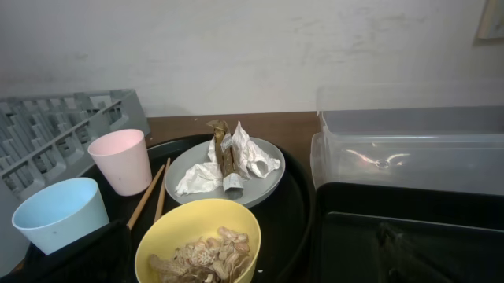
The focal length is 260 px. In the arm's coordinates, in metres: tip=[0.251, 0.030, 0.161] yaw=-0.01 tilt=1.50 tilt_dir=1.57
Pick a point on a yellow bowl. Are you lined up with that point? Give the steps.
Yellow bowl: pixel (193, 221)
Where the gripper would land, going straight down: below the image
Offset right in the image ≈ -0.082 m
Offset up in the image ≈ 0.148 m
Image right, in the arm's axes = (cos(yaw), sin(yaw)) = (cos(-0.01), sin(-0.01)) = (1.000, -0.010)
Image up, in the arm's axes = (-sin(yaw), cos(yaw)) = (0.010, 1.000)
Move = offset right × image right + offset up × image up = -0.082 × (1.000, -0.010) + 0.148 × (0.010, 1.000) = (-0.081, 0.149) m
Goal = tip + move = (0.251, 0.030) + (-0.081, 0.149) = (0.170, 0.179) m
Distance to move = √((-0.081)² + 0.149²) = 0.170 m
Lined up (within 0.02 m)? 0.170 ≥ 0.02, so no
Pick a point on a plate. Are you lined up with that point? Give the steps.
Plate: pixel (260, 187)
Where the gripper would land, going straight down: below the image
Offset right in the image ≈ -0.005 m
Offset up in the image ≈ 0.230 m
Image right, in the arm's axes = (cos(yaw), sin(yaw)) = (cos(-0.01), sin(-0.01)) = (1.000, -0.010)
Image up, in the arm's axes = (-sin(yaw), cos(yaw)) = (0.010, 1.000)
Move = offset right × image right + offset up × image up = -0.005 × (1.000, -0.010) + 0.230 × (0.010, 1.000) = (-0.003, 0.230) m
Goal = tip + move = (0.251, 0.030) + (-0.003, 0.230) = (0.248, 0.260) m
Distance to move = √((-0.003)² + 0.230²) = 0.230 m
Lined up (within 0.02 m)? 0.230 ≥ 0.02, so no
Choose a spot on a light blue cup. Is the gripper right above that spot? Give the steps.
Light blue cup: pixel (60, 228)
Where the gripper would land, going straight down: below the image
Offset right in the image ≈ -0.192 m
Offset up in the image ≈ 0.102 m
Image right, in the arm's axes = (cos(yaw), sin(yaw)) = (cos(-0.01), sin(-0.01)) = (1.000, -0.010)
Image up, in the arm's axes = (-sin(yaw), cos(yaw)) = (0.010, 1.000)
Move = offset right × image right + offset up × image up = -0.192 × (1.000, -0.010) + 0.102 × (0.010, 1.000) = (-0.191, 0.104) m
Goal = tip + move = (0.251, 0.030) + (-0.191, 0.104) = (0.060, 0.134) m
Distance to move = √((-0.191)² + 0.104²) = 0.217 m
Lined up (within 0.02 m)? 0.217 ≥ 0.02, so no
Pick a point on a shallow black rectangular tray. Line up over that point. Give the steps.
Shallow black rectangular tray: pixel (446, 223)
Where the gripper would land, going straight down: below the image
Offset right in the image ≈ 0.207 m
Offset up in the image ≈ 0.144 m
Image right, in the arm's axes = (cos(yaw), sin(yaw)) = (cos(-0.01), sin(-0.01)) = (1.000, -0.010)
Image up, in the arm's axes = (-sin(yaw), cos(yaw)) = (0.010, 1.000)
Move = offset right × image right + offset up × image up = 0.207 × (1.000, -0.010) + 0.144 × (0.010, 1.000) = (0.208, 0.142) m
Goal = tip + move = (0.251, 0.030) + (0.208, 0.142) = (0.459, 0.172) m
Distance to move = √(0.208² + 0.142²) = 0.252 m
Lined up to begin with (within 0.02 m)? 0.252 ≥ 0.02, so no
